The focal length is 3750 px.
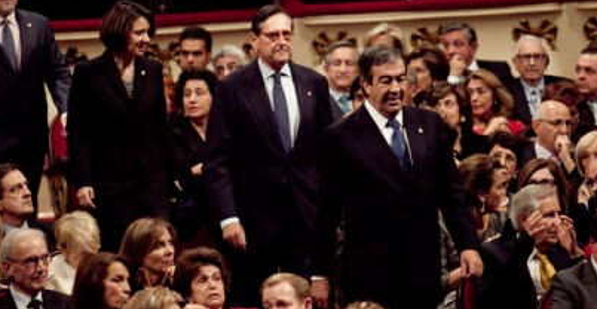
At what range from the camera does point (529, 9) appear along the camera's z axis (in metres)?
22.2

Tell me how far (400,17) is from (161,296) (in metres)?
8.59

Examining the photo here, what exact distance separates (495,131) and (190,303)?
4059 mm

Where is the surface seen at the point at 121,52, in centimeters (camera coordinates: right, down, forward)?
(-78, -45, 1656)

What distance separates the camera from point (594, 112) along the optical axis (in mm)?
19437

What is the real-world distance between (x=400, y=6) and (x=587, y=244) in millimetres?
6253

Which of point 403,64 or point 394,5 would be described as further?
point 394,5

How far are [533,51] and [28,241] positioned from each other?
625 cm

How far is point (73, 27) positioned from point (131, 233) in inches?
259

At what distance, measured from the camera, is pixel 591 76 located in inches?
764

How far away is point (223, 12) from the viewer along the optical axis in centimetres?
2200

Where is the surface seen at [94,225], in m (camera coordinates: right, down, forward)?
(-0.85, 0.29, 15.68)

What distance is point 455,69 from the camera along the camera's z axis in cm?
2015

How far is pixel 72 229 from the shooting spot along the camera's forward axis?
15.6 meters

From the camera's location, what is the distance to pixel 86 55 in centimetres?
2162

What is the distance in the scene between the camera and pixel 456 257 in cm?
1523

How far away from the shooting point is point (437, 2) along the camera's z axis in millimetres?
22116

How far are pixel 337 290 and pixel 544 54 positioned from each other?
544 cm

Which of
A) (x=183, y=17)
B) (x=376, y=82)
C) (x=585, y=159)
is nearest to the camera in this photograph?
(x=376, y=82)

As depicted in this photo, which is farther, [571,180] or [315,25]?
[315,25]

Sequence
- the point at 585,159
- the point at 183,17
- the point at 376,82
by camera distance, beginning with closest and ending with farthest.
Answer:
the point at 376,82 → the point at 585,159 → the point at 183,17

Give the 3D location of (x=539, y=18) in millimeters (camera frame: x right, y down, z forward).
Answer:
(1431, -806, 22209)

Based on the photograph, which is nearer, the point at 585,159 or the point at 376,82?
the point at 376,82
